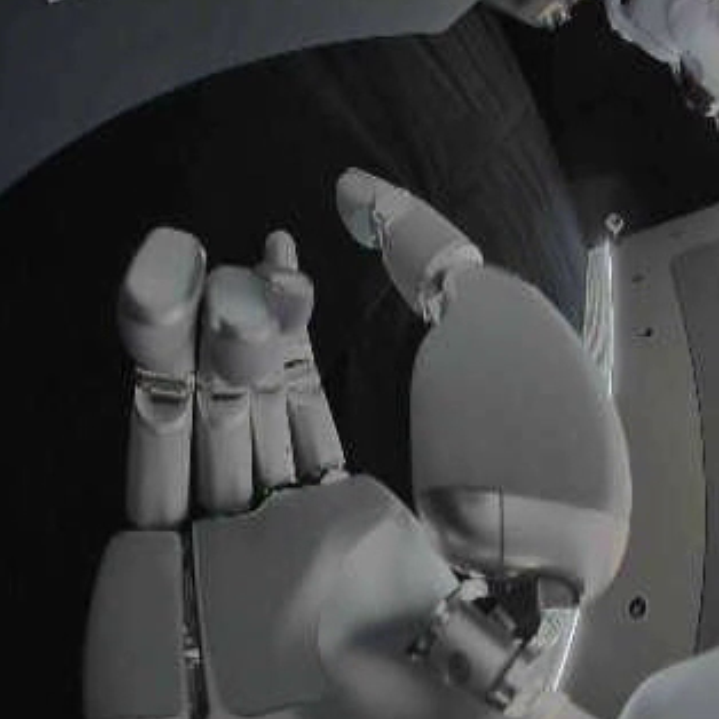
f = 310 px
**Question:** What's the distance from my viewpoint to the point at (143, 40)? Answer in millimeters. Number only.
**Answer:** 141

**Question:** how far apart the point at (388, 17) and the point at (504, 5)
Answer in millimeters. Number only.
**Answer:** 1185

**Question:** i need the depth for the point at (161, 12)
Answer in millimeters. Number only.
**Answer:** 132

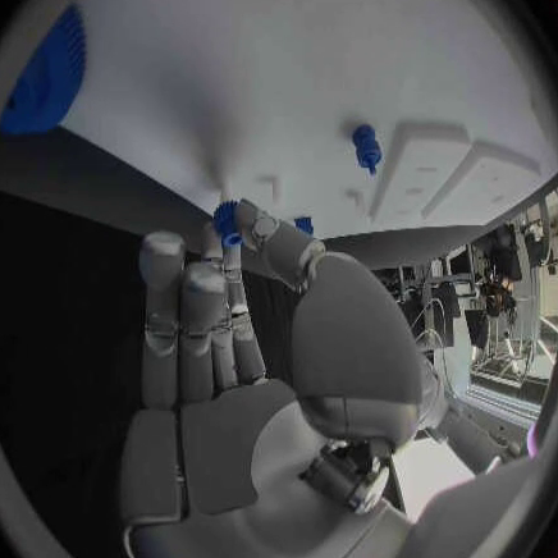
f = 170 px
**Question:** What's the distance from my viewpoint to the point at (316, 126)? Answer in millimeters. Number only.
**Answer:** 78

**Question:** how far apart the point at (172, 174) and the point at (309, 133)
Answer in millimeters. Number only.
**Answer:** 95

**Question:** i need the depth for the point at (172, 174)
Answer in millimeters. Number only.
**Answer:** 100

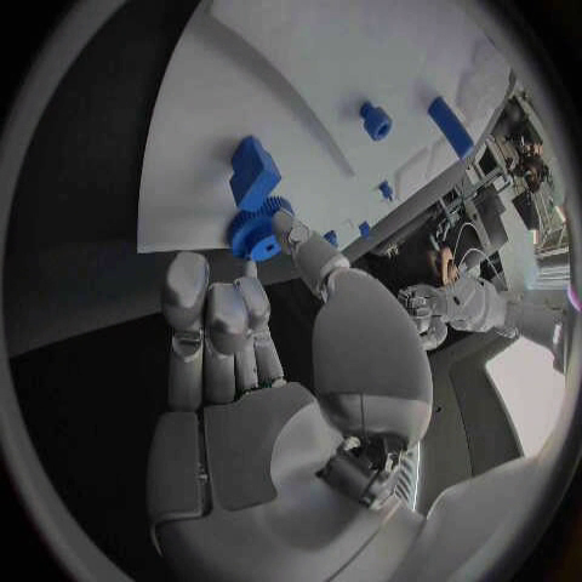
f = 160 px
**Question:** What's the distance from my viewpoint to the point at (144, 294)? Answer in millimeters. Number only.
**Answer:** 135

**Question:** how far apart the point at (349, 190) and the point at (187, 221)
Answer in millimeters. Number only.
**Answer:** 158

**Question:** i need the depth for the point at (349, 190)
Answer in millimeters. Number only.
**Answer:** 158

